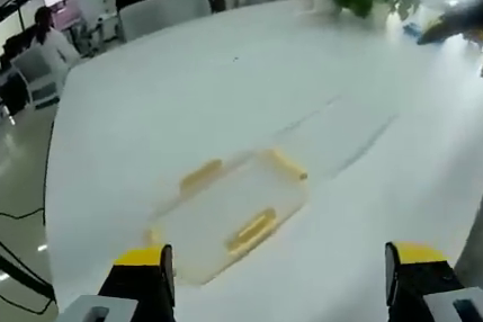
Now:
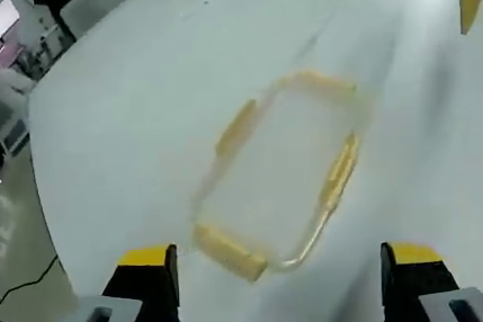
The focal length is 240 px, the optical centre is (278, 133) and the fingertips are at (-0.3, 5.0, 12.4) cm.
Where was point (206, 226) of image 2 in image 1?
[154, 234]
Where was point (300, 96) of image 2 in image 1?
[259, 168]
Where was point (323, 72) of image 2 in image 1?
[286, 155]
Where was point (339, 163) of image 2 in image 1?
[251, 227]
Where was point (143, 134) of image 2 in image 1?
[142, 152]
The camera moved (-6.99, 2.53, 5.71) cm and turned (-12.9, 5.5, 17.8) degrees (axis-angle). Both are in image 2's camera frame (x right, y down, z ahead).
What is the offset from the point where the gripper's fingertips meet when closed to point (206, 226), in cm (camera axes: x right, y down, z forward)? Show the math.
Match in image 1: (154, 234)
Lens distortion: too large to triangulate
Depth by eye ≈ 18.4 cm
Right of the camera ≈ -6.0 cm
Down from the camera ≈ 7.9 cm
Offset = (right, down, depth) - fingertips = (-6.0, 7.9, 18.4) - (-0.3, 5.0, 12.4) = (-5.7, 2.9, 6.0) cm
Between the fingers? no
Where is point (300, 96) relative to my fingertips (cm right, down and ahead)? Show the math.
Match in image 1: (259, 168)
Lens distortion: small
With the camera's turn undone = (259, 168) rotated by (12.9, -5.5, -17.8) degrees = (239, 122)
Shift in x = 239 - 300 = -61 px
Pixels from centre = 239 - 278 = -39 px
Depth = (focal length * move right - pixels from centre * move ahead) / shift = (240 * (-6.99) - (-39) * 5.71) / (-61) = (-1677.6 - (-222.69)) / (-61) = -1454.91 / (-61) = 23.9 cm
Right of the camera = (x - centre x) * depth / focal length = (300 - 278) * 23.9 / 240 = 2.2 cm
Down from the camera = (y - centre y) * depth / focal length = (96 - 133) * 23.9 / 240 = -3.7 cm
Offset = (right, down, depth) - fingertips = (2.2, -3.7, 23.9) - (-0.3, 5.0, 12.4) = (2.5, -8.7, 11.5) cm
Between the fingers? no
